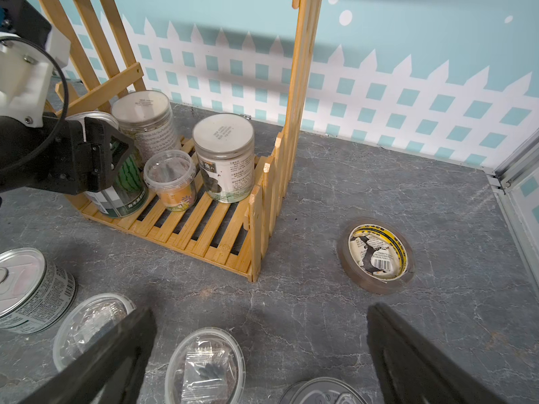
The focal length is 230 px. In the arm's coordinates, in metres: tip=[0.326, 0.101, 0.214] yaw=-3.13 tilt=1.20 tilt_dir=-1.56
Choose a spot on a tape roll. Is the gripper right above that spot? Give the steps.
Tape roll: pixel (375, 257)
Spot straight below the gripper: (256, 380)
Offset right in the image ≈ 0.165 m
Offset up in the image ≈ 0.130 m
Image right, in the arm's axes = (cos(yaw), sin(yaw)) = (cos(-3.13), sin(-3.13)) = (-1.000, -0.012)
Image up, in the arm's axes = (-sin(yaw), cos(yaw)) = (0.012, -1.000)
Move = offset right × image right + offset up × image up = 0.165 × (-1.000, -0.012) + 0.130 × (0.012, -1.000) = (-0.163, -0.132) m
Goal = tip + move = (0.326, 0.101) + (-0.163, -0.132) = (0.163, -0.031) m
Length of the move = √((-0.163)² + (-0.132)²) = 0.210 m
Lined up (within 0.02 m)? 0.210 ≥ 0.02, so no
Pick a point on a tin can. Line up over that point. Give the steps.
Tin can: pixel (125, 195)
Spot straight below the gripper: (256, 380)
Offset right in the image ≈ -0.188 m
Offset up in the image ≈ 0.183 m
Image right, in the arm's axes = (cos(yaw), sin(yaw)) = (cos(-3.13), sin(-3.13)) = (-1.000, -0.012)
Image up, in the arm's axes = (-sin(yaw), cos(yaw)) = (0.012, -1.000)
Move = offset right × image right + offset up × image up = -0.188 × (-1.000, -0.012) + 0.183 × (0.012, -1.000) = (0.190, -0.181) m
Goal = tip + move = (0.326, 0.101) + (0.190, -0.181) = (0.516, -0.080) m
Length of the move = √(0.190² + (-0.181)²) = 0.262 m
Lined up before the move (within 0.02 m)? 0.262 ≥ 0.02, so no
